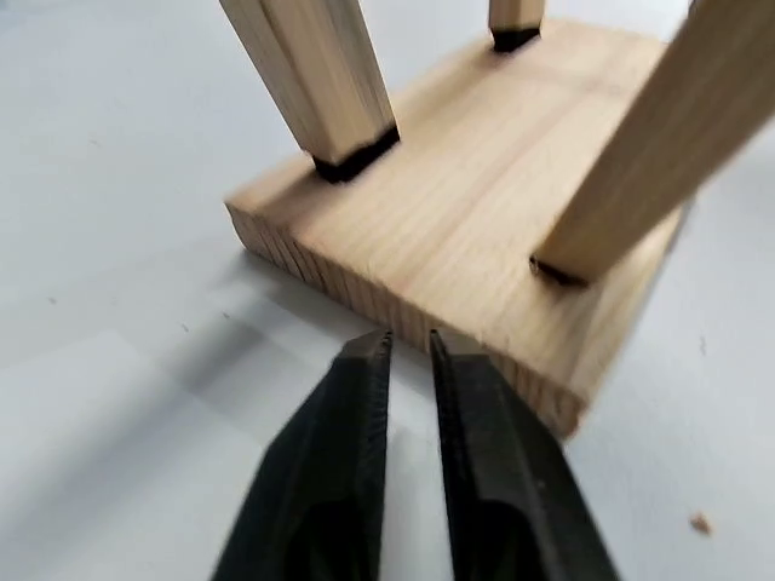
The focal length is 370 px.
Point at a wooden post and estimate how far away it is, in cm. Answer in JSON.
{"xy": [706, 99], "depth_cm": 6.1}
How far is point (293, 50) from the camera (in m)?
0.104
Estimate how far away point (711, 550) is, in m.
0.089
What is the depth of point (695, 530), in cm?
9.2
